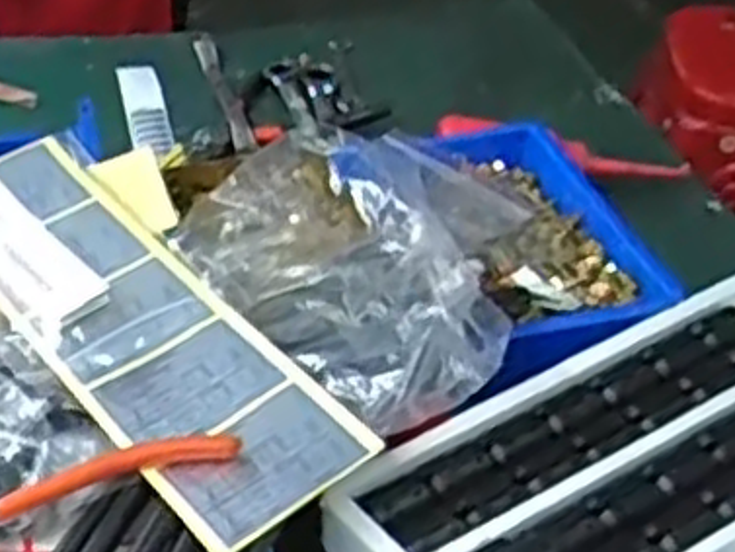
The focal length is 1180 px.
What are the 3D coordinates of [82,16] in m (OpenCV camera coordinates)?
(-0.337, -0.304, 1.380)

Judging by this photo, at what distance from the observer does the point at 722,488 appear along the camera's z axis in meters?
0.543

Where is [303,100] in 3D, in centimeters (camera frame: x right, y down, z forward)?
(-5.1, -13.1, 90.3)

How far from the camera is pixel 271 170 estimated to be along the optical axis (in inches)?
25.41

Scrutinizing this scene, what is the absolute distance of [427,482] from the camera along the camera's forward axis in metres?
0.533

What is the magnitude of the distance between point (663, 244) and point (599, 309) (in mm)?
212

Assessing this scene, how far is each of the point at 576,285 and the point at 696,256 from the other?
0.642 feet

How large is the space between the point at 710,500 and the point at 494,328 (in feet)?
0.395

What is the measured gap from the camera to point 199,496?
474 millimetres

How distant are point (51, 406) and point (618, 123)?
58.5cm

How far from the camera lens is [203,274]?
56.9 cm

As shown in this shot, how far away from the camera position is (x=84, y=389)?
509 mm

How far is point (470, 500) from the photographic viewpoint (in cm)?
52.8

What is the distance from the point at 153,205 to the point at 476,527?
24.4 cm

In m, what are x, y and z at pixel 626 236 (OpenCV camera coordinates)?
(0.145, -0.021, 0.700)

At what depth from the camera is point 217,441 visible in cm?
48.6

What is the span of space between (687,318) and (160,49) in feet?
1.662

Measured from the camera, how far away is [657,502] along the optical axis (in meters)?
0.534
